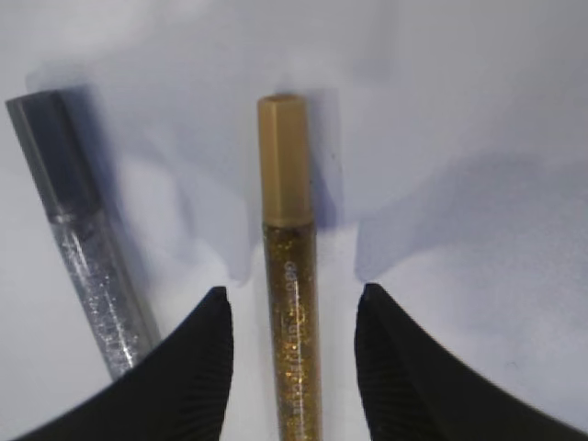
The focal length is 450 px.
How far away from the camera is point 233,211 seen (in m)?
0.129

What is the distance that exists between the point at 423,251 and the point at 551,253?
0.036 metres

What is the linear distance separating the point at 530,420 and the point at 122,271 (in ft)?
0.350

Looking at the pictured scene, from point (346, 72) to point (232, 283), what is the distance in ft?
0.229

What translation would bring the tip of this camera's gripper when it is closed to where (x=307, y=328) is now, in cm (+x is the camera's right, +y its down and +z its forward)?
(0.4, 1.0, 0.7)

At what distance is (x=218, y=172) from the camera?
12.5cm

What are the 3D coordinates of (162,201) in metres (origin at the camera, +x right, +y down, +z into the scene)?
(-0.038, 0.000, 0.129)

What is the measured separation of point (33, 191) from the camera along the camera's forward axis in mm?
130

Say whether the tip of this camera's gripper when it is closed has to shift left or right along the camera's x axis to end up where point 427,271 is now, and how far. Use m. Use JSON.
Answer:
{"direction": "right", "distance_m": 0.040}

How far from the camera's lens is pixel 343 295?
0.137 metres

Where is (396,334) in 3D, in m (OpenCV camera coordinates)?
(0.020, 0.026, 0.090)

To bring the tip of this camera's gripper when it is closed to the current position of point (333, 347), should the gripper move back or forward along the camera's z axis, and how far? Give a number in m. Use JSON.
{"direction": "forward", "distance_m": 0.024}

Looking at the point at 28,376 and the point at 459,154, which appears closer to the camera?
the point at 459,154

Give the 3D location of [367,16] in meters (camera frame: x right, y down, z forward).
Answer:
(0.017, -0.044, 0.108)

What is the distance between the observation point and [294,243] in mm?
117

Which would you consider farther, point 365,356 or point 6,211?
point 6,211

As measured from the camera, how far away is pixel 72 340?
0.151 metres

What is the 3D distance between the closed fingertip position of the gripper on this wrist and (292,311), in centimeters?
0.6

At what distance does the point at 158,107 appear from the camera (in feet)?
0.390

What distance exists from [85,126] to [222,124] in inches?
1.44

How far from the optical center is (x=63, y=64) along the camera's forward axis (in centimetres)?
11.6

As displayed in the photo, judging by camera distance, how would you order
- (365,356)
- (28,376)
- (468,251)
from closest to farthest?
(365,356), (468,251), (28,376)

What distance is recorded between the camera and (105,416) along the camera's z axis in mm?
65

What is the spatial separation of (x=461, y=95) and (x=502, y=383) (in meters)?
0.096

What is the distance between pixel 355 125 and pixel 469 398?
7.1 centimetres

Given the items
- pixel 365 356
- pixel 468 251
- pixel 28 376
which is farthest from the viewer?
pixel 28 376

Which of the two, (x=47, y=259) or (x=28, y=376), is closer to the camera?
(x=47, y=259)
